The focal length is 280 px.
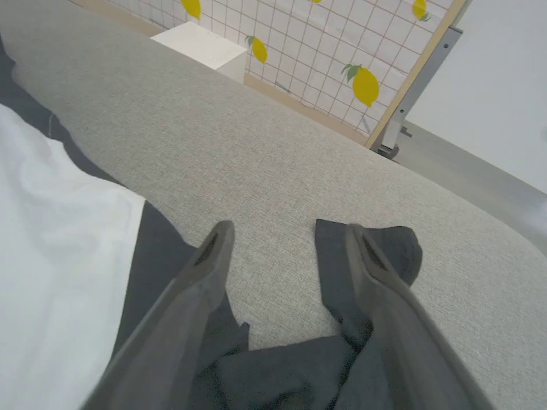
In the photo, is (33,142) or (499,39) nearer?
(33,142)

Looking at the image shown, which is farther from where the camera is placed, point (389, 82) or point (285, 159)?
point (389, 82)

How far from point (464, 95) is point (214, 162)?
0.90 metres

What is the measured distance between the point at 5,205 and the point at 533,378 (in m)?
0.43

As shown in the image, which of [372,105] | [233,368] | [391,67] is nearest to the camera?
[233,368]

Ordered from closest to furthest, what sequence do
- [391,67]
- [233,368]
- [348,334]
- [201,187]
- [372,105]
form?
[233,368]
[348,334]
[201,187]
[391,67]
[372,105]

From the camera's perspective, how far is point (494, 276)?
28.1 centimetres

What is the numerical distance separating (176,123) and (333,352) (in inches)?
10.16

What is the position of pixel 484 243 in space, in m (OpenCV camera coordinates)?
(0.237, 0.043, 0.308)

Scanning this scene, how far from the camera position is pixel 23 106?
255 millimetres

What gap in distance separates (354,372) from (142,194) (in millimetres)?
210

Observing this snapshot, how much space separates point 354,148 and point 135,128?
0.26 m

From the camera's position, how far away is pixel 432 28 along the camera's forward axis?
1.997 feet

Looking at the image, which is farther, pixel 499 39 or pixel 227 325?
pixel 499 39

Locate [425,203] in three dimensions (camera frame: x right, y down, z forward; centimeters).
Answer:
(17.7, -0.2, 32.3)

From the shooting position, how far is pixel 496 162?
922 mm

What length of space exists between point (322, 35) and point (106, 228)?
2.481 ft

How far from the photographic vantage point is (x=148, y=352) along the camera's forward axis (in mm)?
61

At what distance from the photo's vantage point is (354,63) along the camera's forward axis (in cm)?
74.2

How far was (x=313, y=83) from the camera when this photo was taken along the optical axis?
2.755 feet

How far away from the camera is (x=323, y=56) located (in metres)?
0.77

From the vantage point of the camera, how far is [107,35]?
37.2 cm

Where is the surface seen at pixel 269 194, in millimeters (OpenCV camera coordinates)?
(-4, -10, 268)
